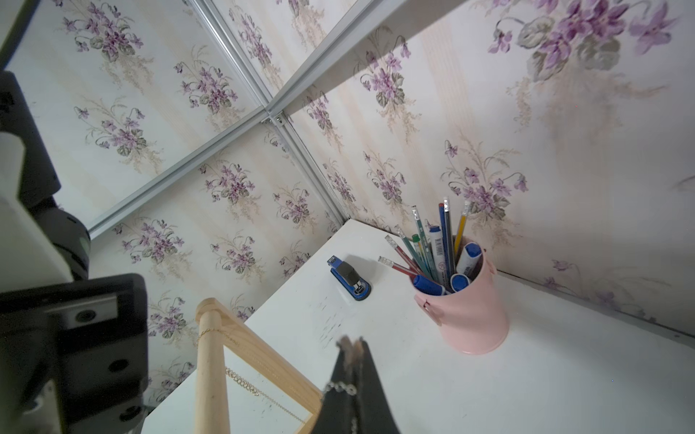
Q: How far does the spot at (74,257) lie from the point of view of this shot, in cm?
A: 14.2
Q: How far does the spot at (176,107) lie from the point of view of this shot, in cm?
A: 60.2
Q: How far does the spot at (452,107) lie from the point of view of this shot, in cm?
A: 30.3
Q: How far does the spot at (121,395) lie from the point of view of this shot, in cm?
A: 11.2
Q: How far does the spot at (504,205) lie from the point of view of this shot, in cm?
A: 32.9
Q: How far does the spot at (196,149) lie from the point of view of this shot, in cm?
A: 63.4
